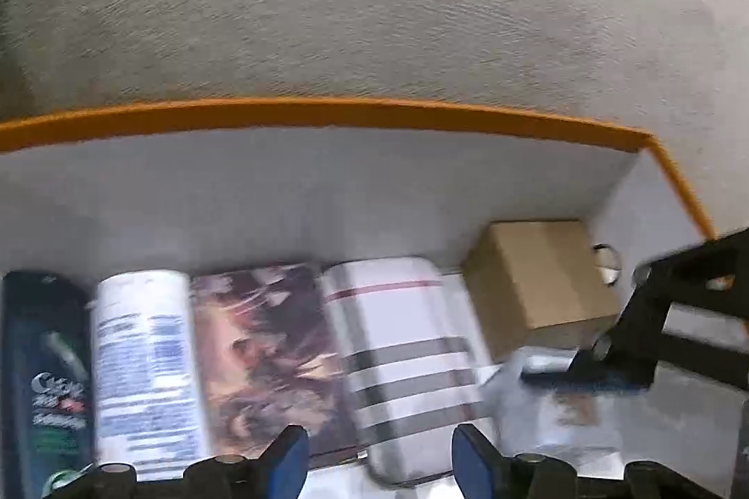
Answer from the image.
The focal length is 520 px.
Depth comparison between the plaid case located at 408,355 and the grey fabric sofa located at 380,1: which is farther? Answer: The plaid case.
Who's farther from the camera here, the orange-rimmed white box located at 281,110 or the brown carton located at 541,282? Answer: The brown carton.
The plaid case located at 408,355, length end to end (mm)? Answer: Approx. 102 mm.
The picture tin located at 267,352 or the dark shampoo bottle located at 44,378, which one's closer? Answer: The dark shampoo bottle.
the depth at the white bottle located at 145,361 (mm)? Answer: Approx. 185 mm.
